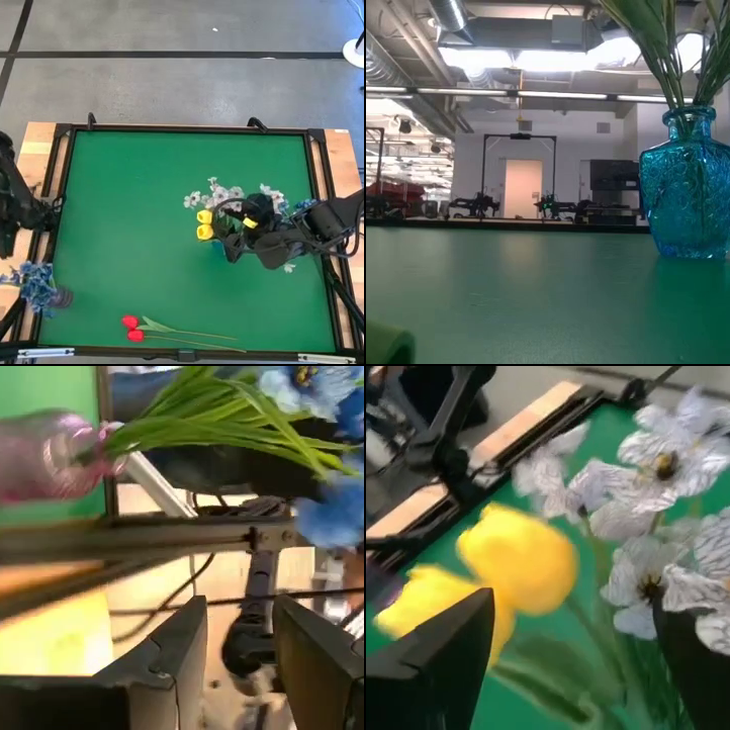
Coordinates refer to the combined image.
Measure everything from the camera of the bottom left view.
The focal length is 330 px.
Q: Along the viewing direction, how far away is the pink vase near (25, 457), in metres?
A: about 0.214 m
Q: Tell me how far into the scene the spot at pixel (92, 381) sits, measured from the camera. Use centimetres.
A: about 36.0 cm
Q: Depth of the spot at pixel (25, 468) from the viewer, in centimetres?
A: about 21.6 cm
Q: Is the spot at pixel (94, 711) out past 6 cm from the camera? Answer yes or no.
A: no
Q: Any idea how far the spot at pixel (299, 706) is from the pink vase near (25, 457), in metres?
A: about 0.210 m
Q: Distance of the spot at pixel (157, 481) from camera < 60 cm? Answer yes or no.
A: yes
